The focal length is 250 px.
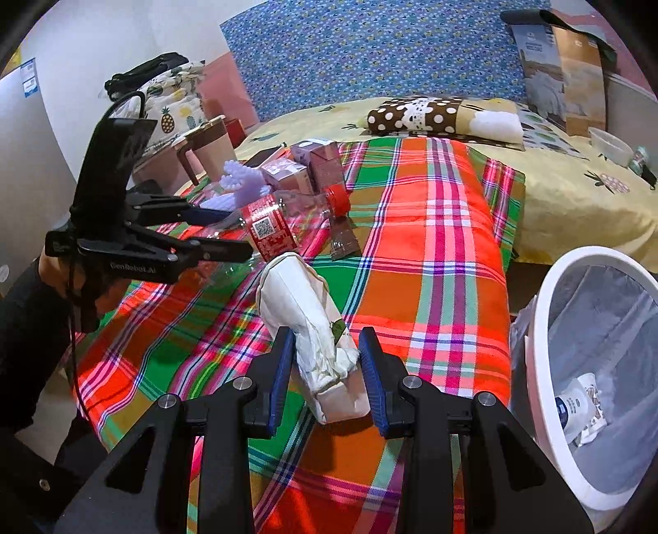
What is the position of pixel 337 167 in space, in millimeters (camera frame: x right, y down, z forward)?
(17, -121, 272)

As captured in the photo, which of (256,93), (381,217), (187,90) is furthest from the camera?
(256,93)

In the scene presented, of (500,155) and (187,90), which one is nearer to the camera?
(500,155)

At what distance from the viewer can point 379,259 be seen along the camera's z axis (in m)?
0.202

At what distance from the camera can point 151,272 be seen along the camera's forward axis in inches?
5.35

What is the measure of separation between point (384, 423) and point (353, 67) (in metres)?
1.487

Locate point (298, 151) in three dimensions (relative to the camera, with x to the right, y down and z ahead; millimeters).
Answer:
(-27, -141, 268)

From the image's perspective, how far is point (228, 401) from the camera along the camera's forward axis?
67 mm

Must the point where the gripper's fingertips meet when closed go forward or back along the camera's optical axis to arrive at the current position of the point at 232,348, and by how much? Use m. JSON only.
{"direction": "forward", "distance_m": 0.046}

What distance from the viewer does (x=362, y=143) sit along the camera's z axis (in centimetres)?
37.4

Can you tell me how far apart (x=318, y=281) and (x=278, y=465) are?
0.110 metres

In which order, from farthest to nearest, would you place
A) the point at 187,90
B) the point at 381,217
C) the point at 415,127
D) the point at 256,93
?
the point at 256,93, the point at 187,90, the point at 415,127, the point at 381,217

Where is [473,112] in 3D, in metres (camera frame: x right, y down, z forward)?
(0.408, -0.432, 0.487)

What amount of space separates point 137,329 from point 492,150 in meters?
0.770

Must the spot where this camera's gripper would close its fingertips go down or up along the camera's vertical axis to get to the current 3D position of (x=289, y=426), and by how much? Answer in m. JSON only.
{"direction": "down", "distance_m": 0.051}

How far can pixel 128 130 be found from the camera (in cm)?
10.9

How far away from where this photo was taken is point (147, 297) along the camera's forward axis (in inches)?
10.23

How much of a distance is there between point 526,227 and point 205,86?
1.889 m

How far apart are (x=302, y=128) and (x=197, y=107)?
0.577m

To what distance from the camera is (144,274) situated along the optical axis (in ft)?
0.442

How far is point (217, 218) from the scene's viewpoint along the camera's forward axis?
235mm

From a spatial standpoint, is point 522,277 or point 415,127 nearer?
point 522,277

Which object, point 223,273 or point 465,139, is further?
point 465,139

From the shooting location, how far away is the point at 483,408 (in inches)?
2.33

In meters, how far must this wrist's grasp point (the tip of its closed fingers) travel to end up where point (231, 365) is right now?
0.077

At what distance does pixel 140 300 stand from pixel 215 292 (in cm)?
12.7

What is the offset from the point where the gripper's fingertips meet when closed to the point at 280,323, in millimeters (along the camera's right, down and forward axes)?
(-23, -10, 1)
